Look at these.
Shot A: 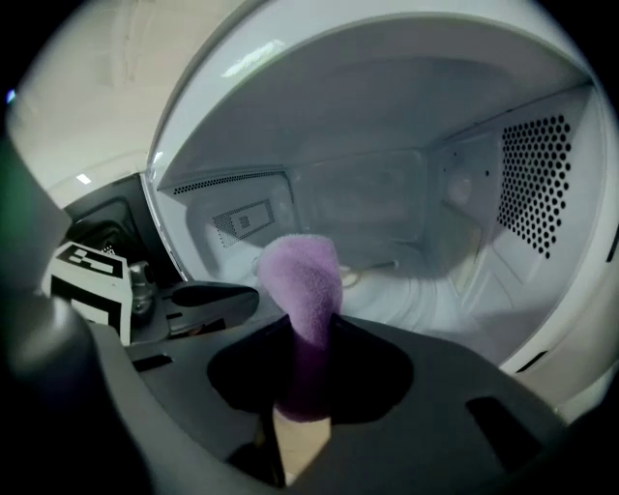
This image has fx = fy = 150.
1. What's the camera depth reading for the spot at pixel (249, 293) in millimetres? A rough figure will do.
136 mm.
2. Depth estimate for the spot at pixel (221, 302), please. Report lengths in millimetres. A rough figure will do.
109 mm.
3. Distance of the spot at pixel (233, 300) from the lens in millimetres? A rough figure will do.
120 mm.
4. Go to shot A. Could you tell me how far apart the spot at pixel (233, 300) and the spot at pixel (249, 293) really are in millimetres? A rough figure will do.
19 mm.
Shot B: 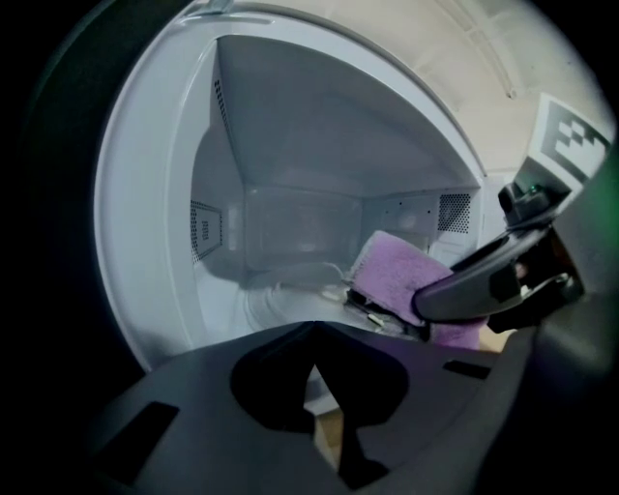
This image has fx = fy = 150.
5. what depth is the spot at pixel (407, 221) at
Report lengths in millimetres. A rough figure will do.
278 mm.
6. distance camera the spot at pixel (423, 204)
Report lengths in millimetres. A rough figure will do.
241 mm.
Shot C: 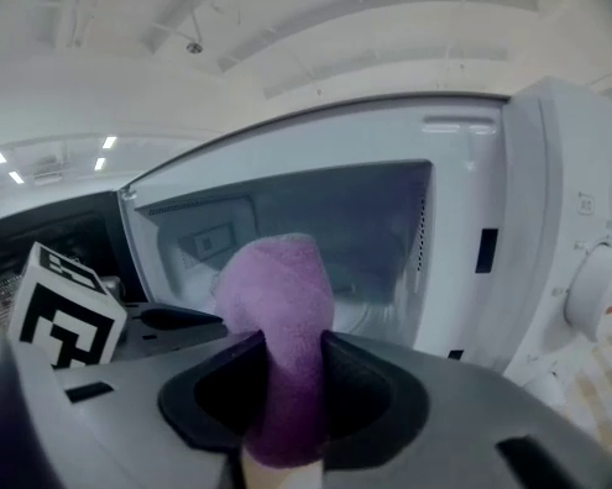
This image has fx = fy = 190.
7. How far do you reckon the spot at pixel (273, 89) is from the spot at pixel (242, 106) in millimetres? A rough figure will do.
906 mm.
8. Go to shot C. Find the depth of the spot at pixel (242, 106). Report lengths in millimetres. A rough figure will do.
3516 mm.
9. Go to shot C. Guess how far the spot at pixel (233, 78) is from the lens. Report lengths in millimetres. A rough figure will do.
3016 mm.
